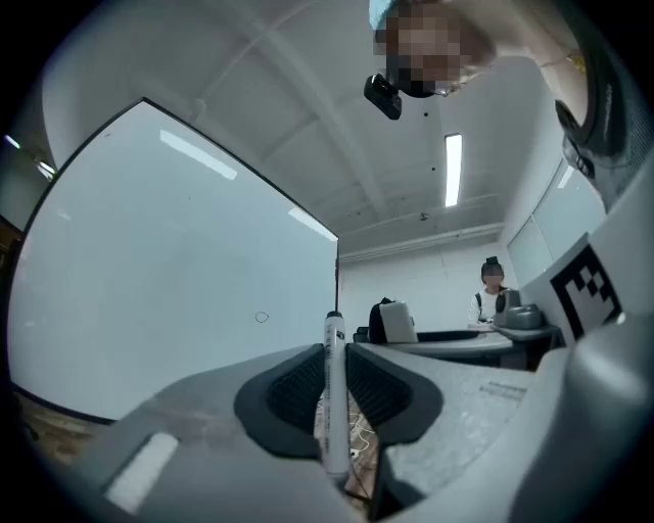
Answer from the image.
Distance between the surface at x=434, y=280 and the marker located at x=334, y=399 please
3.56 metres
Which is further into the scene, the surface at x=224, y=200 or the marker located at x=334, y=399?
the surface at x=224, y=200
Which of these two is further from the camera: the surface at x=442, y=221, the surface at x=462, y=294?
the surface at x=442, y=221
